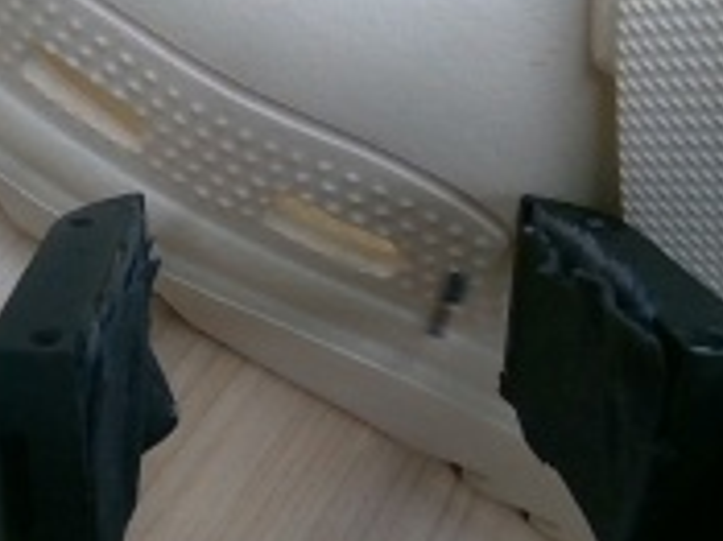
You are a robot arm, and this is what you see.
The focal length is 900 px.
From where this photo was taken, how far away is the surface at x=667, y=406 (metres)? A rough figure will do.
0.07
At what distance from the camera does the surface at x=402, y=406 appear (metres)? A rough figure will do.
0.12
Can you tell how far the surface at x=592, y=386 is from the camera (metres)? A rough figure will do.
0.08
